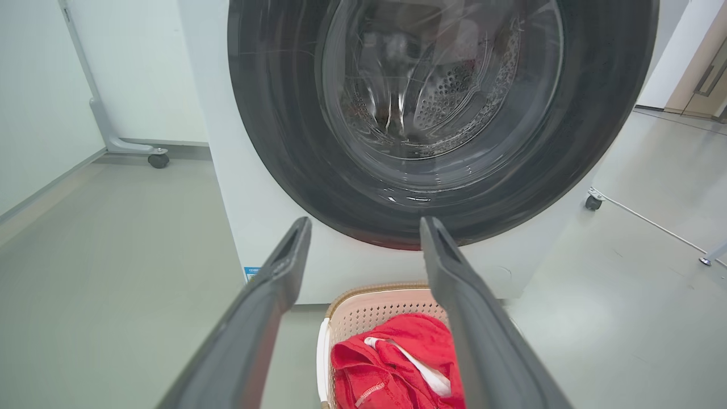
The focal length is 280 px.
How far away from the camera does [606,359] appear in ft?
1.947

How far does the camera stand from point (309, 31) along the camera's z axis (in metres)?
0.303

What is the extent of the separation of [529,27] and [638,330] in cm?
78.4

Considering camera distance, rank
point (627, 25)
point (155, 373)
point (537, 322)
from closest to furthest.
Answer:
point (627, 25)
point (155, 373)
point (537, 322)

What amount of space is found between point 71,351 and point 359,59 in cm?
66.3

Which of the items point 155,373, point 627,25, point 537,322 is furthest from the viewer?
point 537,322

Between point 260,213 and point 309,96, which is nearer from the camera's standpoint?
point 309,96

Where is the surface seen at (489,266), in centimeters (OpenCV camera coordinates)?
(26.7, 10.6, 58.7)

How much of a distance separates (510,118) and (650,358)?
0.683 meters

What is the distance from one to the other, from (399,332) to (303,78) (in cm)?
43.3

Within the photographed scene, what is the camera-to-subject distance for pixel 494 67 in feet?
1.245

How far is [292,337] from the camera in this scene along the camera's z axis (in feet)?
1.773

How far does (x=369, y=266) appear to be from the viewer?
0.574 m

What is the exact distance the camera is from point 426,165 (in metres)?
0.440

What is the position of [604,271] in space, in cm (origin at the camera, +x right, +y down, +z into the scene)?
(73.1, 16.6, 81.9)

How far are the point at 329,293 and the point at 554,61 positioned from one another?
1.862 ft

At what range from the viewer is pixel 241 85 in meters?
0.327

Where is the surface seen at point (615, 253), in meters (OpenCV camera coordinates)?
(0.830, 0.123, 0.887)

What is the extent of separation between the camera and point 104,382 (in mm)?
418

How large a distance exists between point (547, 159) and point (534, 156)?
0.74 inches

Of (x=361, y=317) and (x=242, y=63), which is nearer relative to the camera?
(x=242, y=63)

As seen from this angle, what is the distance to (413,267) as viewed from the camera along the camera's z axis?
0.581 meters

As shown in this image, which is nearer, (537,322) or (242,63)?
(242,63)
